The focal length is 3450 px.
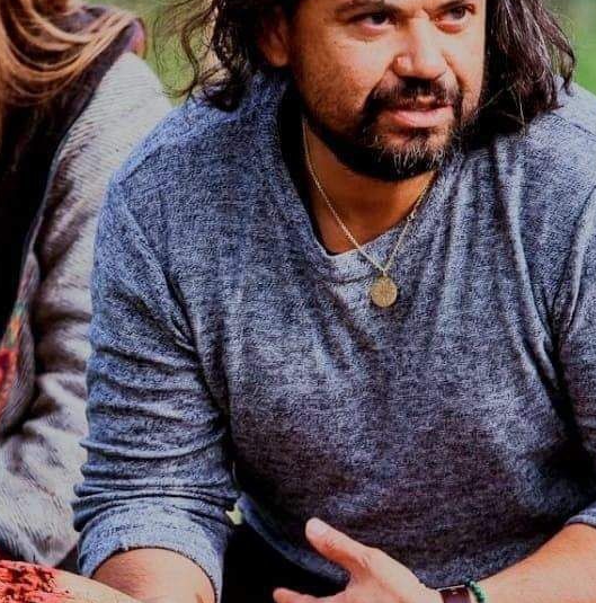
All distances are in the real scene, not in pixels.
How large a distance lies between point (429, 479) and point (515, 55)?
63cm

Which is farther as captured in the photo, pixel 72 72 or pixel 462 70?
pixel 72 72

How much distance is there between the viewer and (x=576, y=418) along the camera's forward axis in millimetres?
4860

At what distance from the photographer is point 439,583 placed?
513 centimetres

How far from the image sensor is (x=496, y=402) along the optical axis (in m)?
4.87

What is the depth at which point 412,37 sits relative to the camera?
4.68 metres

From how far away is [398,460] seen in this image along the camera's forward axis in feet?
16.3

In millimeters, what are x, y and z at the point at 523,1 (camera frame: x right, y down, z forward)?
(333, -443, 5087)

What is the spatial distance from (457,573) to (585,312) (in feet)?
1.90

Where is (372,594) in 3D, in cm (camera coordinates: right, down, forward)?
(10, 39, 460)

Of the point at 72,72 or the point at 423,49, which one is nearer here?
the point at 423,49

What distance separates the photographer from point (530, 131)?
490 centimetres

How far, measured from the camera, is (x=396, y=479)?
5.00 meters

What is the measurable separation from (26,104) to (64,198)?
0.18m

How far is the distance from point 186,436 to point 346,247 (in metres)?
0.40

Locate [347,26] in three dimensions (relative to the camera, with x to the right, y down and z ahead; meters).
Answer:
(0.07, -0.38, 4.79)

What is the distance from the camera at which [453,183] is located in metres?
4.90

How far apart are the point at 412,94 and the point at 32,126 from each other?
1.23 metres

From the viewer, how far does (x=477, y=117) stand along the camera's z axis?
490 centimetres

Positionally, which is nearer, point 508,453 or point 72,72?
point 508,453

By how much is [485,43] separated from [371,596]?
0.87 metres
